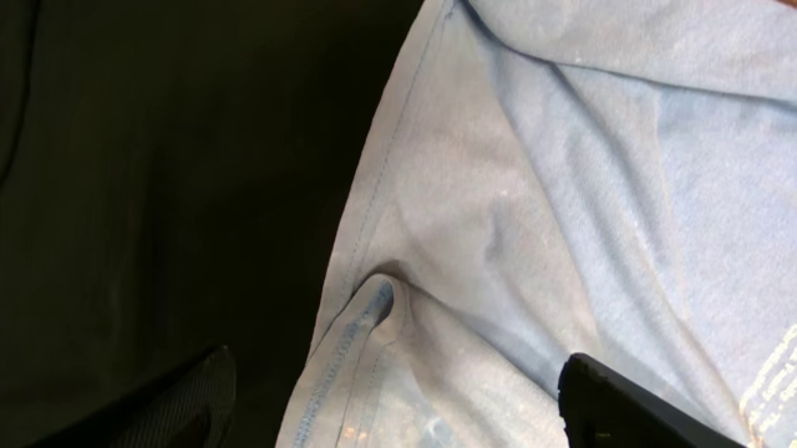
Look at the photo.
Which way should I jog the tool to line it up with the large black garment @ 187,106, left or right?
left

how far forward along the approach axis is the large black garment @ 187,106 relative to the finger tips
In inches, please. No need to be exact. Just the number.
4

